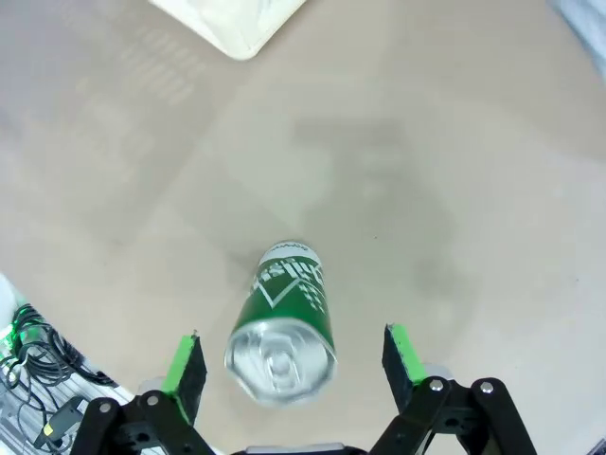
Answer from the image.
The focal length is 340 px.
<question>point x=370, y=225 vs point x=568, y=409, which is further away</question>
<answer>Point x=568, y=409</answer>
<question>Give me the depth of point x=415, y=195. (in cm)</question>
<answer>26.2 centimeters</answer>
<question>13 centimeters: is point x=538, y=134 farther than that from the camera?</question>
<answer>Yes</answer>
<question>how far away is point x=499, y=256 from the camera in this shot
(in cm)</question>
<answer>27.4 centimeters</answer>
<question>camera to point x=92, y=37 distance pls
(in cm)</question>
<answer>22.6 centimeters</answer>
